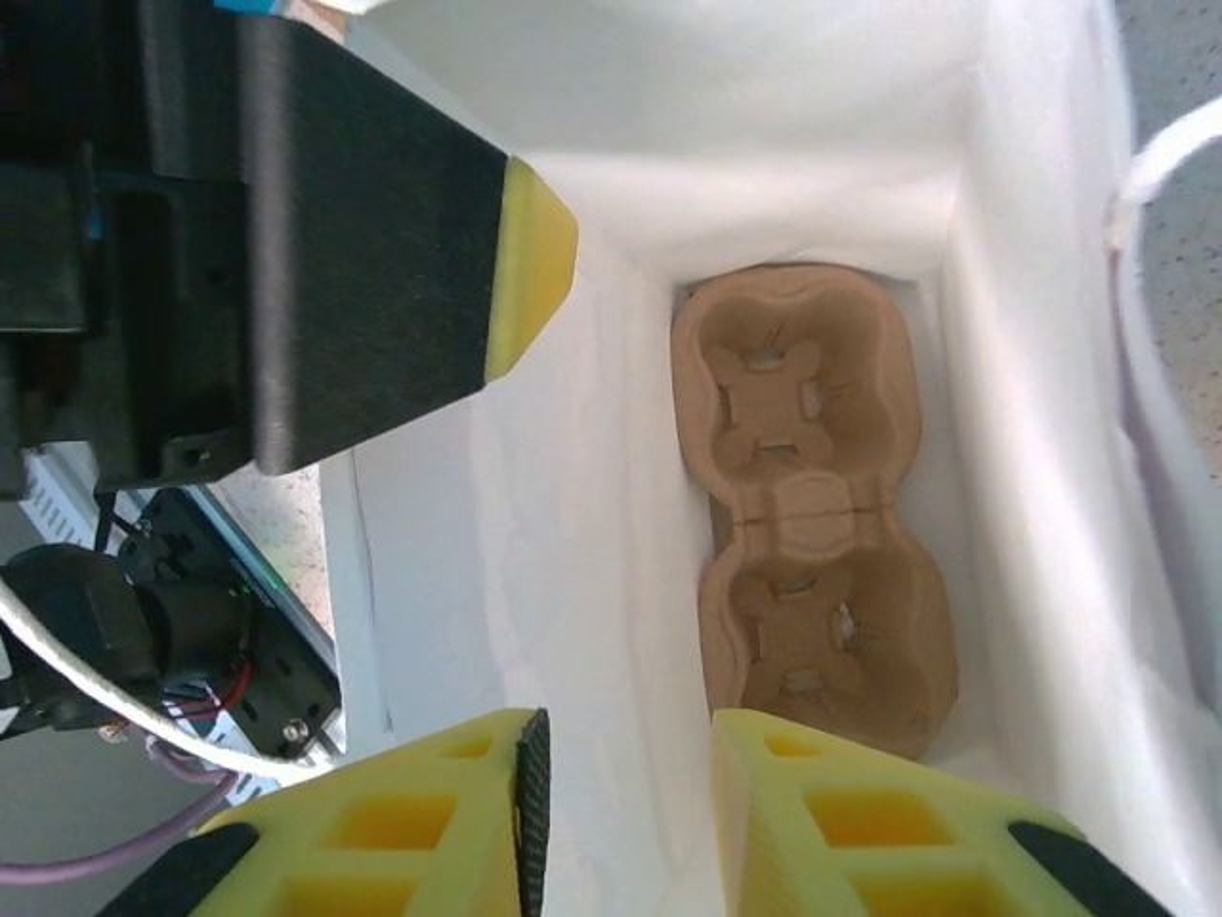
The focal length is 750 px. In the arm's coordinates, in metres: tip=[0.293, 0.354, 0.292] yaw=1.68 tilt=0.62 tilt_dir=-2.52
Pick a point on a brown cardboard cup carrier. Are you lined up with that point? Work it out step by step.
Brown cardboard cup carrier: pixel (810, 516)
Going straight down, the gripper lands at: (813, 581)
Offset right in the image ≈ 0.002 m
Offset up in the image ≈ 0.029 m
Image right, in the arm's axes = (cos(yaw), sin(yaw)) = (cos(1.68), sin(1.68)) = (-0.109, 0.994)
Image up, in the arm's axes = (-sin(yaw), cos(yaw)) = (-0.994, -0.109)
Move = offset right * image right + offset up * image up = 0.002 * (-0.109, 0.994) + 0.029 * (-0.994, -0.109) = (-0.029, -0.001) m
Target = tip + move = (0.293, 0.354) + (-0.029, -0.001) = (0.264, 0.353) m
Length of the move = sqrt((-0.029)^2 + (-0.001)^2) = 0.029 m
Lined up (within 0.02 m)? 0.029 >= 0.02, so no
